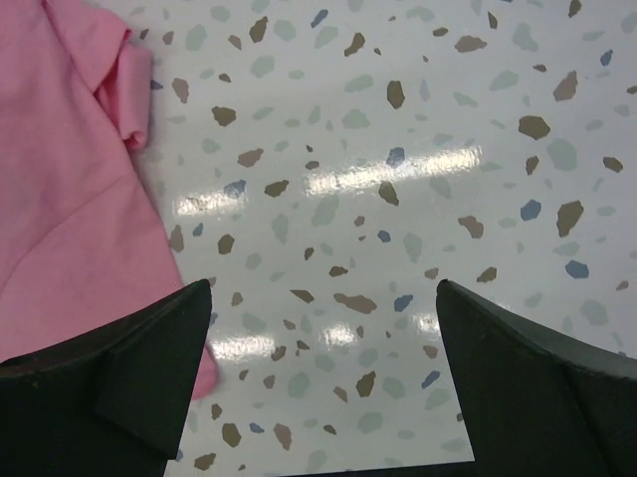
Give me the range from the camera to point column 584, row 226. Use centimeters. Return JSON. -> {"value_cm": 26.4}
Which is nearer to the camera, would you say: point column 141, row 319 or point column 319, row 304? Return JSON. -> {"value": "point column 141, row 319"}
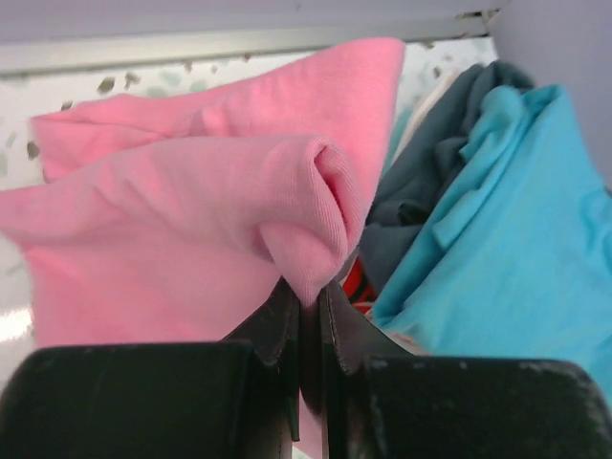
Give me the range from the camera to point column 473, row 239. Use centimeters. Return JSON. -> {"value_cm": 23.5}
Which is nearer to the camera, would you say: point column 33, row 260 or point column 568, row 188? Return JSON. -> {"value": "point column 33, row 260"}
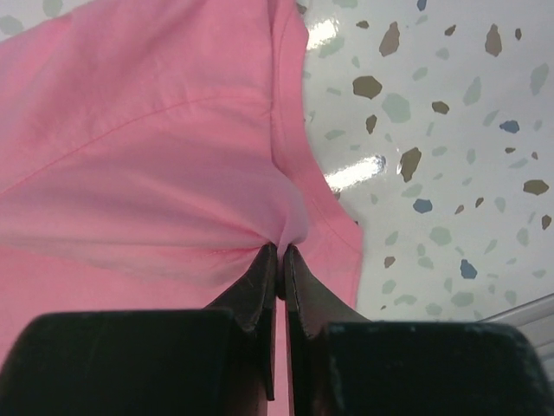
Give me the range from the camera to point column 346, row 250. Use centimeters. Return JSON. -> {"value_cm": 27.1}
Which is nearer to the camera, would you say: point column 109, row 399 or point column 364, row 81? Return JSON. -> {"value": "point column 109, row 399"}
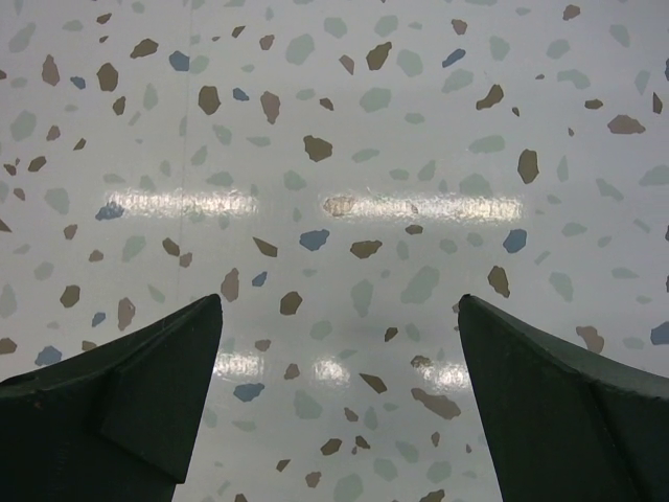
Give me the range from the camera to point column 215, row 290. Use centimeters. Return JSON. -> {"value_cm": 25.7}
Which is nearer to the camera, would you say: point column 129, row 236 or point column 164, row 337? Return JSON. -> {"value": "point column 164, row 337"}
